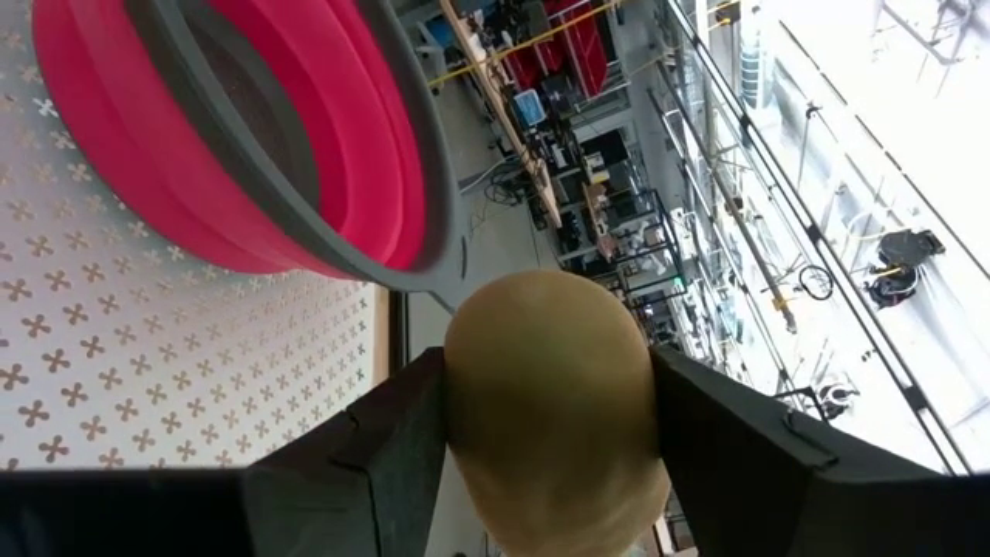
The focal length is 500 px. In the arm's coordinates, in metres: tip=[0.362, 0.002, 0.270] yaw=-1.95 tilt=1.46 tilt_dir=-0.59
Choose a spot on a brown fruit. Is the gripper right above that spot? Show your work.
Brown fruit: at (551, 404)
Where the gripper would land: (546, 366)
Gap right in the image ≈ -0.007 m
Gap up in the image ≈ -0.017 m
Image right, in the arm's axes = (cos(yaw), sin(yaw)) = (cos(-1.95), sin(-1.95)) = (-0.370, -0.929)
Image up, in the arm's axes = (-sin(yaw), cos(yaw)) = (0.929, -0.370)
Move = gap right × image right + gap up × image up = -0.007 × (-0.370, -0.929) + (-0.017) × (0.929, -0.370) = (-0.013, 0.013) m
Target = tip + move = (0.362, 0.002) + (-0.013, 0.013) = (0.349, 0.015) m
Distance to move = √((-0.013)² + 0.013²) = 0.018 m
Lined up (within 0.02 m)? 0.018 < 0.02, so yes
